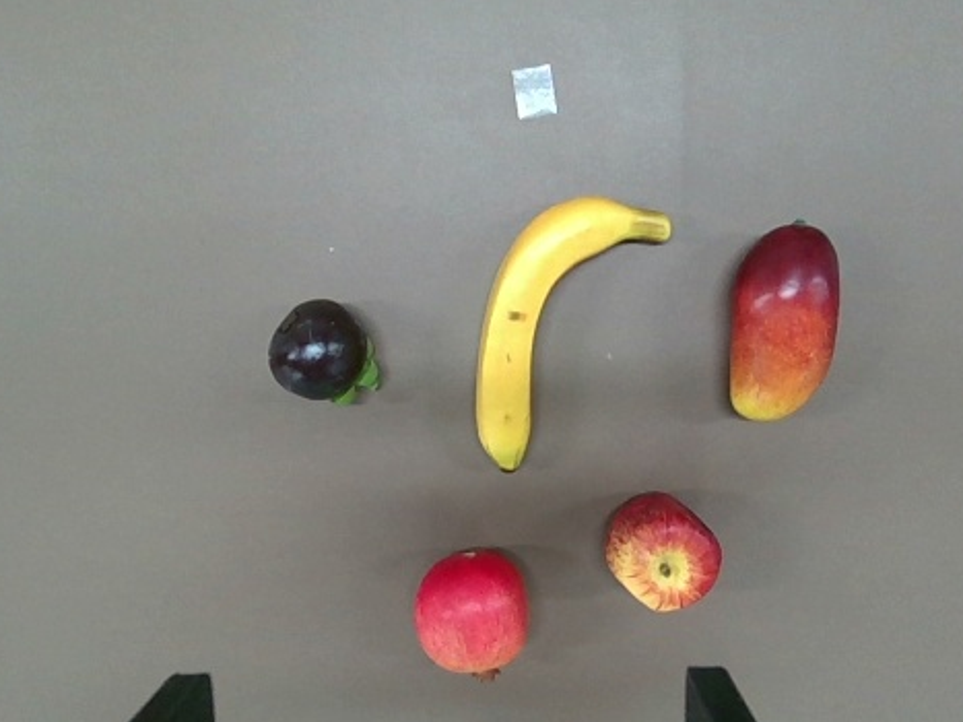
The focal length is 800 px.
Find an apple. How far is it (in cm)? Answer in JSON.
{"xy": [662, 549], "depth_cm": 48.8}
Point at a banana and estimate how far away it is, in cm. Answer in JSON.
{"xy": [528, 326], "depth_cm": 49.4}
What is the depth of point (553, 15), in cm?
48.5
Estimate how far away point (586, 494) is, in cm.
54.9
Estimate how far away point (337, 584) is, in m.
0.569
